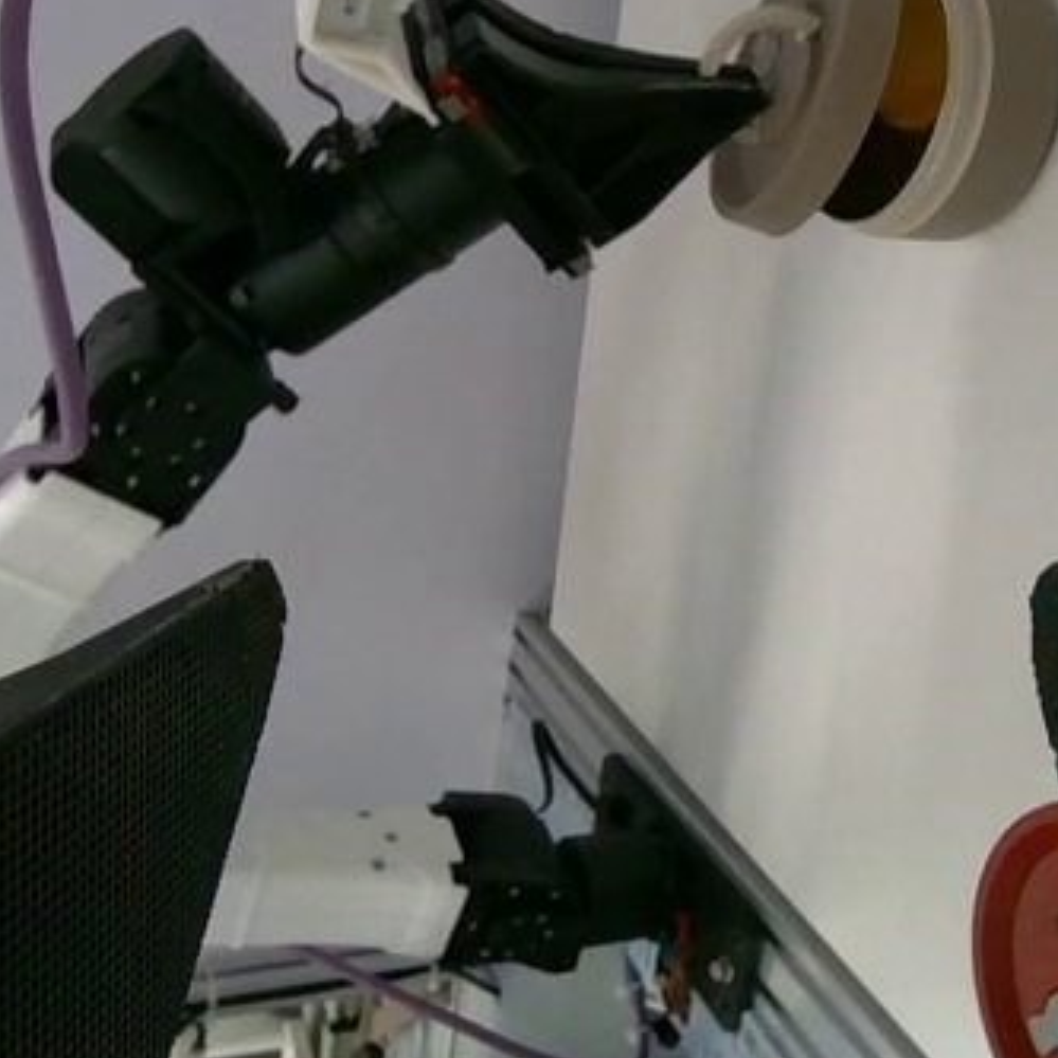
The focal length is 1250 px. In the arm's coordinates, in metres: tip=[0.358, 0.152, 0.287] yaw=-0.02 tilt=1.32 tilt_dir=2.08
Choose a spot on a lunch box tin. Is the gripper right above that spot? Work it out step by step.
Lunch box tin: pixel (1027, 96)
Where the gripper would land: right of the picture
Gap right in the picture ~ -0.195 m
Gap up in the picture ~ 0.172 m
Picture right, in the arm's axes = (cos(yaw), sin(yaw)) = (cos(-0.02), sin(-0.02)) = (1.000, -0.020)
Picture up, in the arm's axes = (-sin(yaw), cos(yaw)) = (0.020, 1.000)
Move = gap right * picture right + gap up * picture up = -0.195 * (1.000, -0.020) + 0.172 * (0.020, 1.000) = (-0.192, 0.176) m
New position = tip + move = (0.358, 0.152) + (-0.192, 0.176) = (0.166, 0.328) m
Length of the move = sqrt((-0.192)**2 + 0.176**2) = 0.260 m
Lined up (within 0.02 m)? 0.260 >= 0.02, so no
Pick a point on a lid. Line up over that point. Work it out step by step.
Lid: pixel (805, 81)
Where the gripper would land: right of the picture
Gap right in the picture ~ -0.229 m
Gap up in the picture ~ 0.174 m
Picture right, in the arm's axes = (cos(yaw), sin(yaw)) = (cos(-0.02), sin(-0.02)) = (1.000, -0.020)
Picture up, in the arm's axes = (-sin(yaw), cos(yaw)) = (0.020, 1.000)
Move = gap right * picture right + gap up * picture up = -0.229 * (1.000, -0.020) + 0.174 * (0.020, 1.000) = (-0.226, 0.179) m
New position = tip + move = (0.358, 0.152) + (-0.226, 0.179) = (0.132, 0.331) m
Length of the move = sqrt((-0.226)**2 + 0.179**2) = 0.288 m
Lined up already (within 0.02 m)? 0.288 >= 0.02, so no
